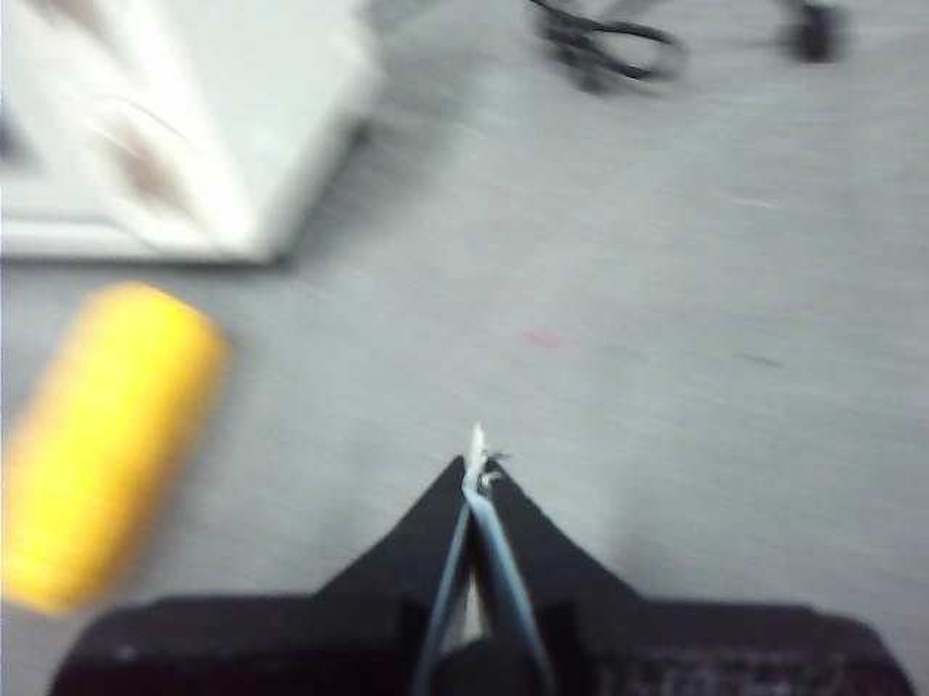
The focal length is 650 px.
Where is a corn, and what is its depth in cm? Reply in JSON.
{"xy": [102, 442], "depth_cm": 23.0}
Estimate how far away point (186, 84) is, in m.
0.26
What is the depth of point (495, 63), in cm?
52.3
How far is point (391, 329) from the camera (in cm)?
30.4
